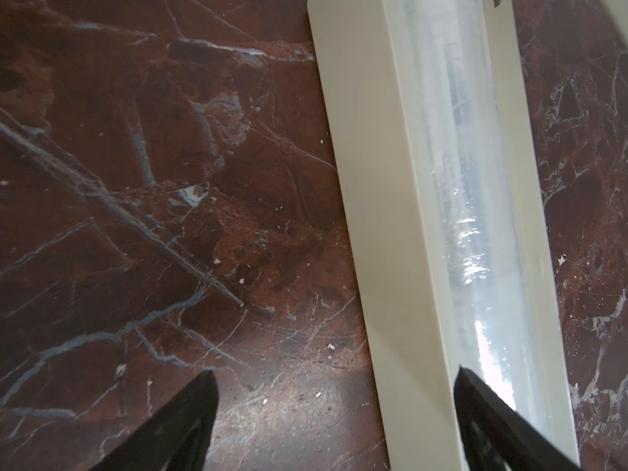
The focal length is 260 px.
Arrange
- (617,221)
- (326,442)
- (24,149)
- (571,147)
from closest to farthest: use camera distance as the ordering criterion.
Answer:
(24,149) → (326,442) → (571,147) → (617,221)

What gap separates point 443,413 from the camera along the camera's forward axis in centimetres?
12.3

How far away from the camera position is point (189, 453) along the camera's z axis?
8.5cm

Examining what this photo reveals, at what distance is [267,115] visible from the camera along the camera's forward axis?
0.151 m

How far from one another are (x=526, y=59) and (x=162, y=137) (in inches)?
12.53

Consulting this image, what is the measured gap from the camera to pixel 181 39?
137mm

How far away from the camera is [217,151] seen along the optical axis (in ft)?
0.463

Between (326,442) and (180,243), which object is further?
(326,442)

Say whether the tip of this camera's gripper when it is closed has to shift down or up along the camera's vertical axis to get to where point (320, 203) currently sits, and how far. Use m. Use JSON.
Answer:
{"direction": "up", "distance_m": 0.068}

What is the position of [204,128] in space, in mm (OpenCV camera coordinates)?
(-55, -51, 140)

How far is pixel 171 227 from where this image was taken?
0.133 meters

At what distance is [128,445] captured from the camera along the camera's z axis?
6.8cm

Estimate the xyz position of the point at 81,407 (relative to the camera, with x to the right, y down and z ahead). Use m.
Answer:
(-0.097, 0.068, 0.120)

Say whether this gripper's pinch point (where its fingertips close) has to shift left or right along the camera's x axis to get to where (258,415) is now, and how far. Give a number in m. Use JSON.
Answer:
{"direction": "left", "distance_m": 0.036}

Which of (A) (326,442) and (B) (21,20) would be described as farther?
(A) (326,442)

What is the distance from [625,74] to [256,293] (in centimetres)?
52.0

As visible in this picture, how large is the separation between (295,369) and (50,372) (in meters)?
0.104

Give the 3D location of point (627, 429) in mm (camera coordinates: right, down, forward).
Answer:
(370, 214, 282)

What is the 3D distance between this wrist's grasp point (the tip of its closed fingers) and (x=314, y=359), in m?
0.063

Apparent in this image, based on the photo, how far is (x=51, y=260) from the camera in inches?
4.65

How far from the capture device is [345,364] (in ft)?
0.529

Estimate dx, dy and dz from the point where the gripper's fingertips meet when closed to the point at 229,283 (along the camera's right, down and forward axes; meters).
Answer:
(-0.051, -0.027, 0.046)

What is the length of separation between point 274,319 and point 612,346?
395 mm

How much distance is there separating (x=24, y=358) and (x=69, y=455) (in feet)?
0.137

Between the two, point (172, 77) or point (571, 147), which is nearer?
point (172, 77)

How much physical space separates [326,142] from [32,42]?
133 millimetres

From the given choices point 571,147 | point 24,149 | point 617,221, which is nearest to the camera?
point 24,149
